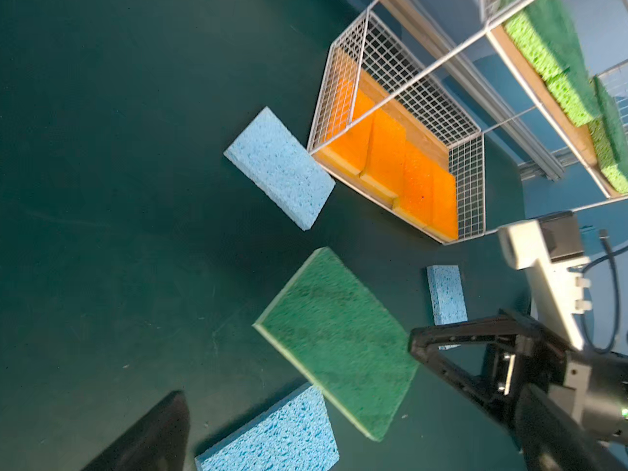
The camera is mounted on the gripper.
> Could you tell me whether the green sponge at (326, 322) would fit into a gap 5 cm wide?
no
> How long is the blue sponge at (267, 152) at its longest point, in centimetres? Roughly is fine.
11 cm
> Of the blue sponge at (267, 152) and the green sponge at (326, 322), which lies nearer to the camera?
the green sponge
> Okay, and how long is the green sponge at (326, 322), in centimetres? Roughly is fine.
13 cm
